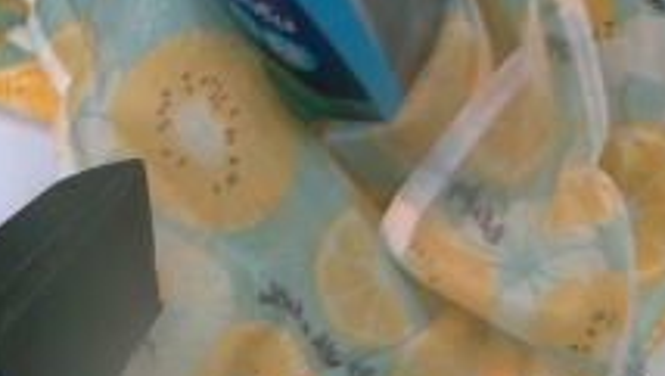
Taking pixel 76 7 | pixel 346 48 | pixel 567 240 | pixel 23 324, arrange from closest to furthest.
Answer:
pixel 23 324 → pixel 346 48 → pixel 567 240 → pixel 76 7

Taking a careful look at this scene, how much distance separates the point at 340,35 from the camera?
129 millimetres

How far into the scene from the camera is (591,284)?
148 mm

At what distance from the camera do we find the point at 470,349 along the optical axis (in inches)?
6.26

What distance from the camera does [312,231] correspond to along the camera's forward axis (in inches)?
6.20

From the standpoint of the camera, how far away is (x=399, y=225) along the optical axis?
0.515 feet

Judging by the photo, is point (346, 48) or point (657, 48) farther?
point (657, 48)

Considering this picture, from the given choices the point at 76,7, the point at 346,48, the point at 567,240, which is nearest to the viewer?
the point at 346,48

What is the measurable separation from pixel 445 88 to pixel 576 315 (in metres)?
0.061

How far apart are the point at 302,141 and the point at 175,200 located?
0.111ft

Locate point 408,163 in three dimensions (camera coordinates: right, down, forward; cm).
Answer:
(1.8, -0.6, 16.0)

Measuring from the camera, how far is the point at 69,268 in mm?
74

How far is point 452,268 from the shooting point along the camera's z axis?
0.511ft

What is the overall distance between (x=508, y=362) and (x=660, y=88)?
0.083m

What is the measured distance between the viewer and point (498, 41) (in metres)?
0.165

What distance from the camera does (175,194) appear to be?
0.163 metres

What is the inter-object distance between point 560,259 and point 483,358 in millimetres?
30

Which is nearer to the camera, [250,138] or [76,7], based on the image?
[250,138]

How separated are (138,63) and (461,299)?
94mm

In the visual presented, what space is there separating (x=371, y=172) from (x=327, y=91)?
23mm

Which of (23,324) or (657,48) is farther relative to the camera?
(657,48)

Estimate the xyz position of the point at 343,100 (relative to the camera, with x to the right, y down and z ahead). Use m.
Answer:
(0.003, -0.020, 0.153)

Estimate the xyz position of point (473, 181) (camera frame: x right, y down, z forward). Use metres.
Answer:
(0.034, -0.002, 0.158)
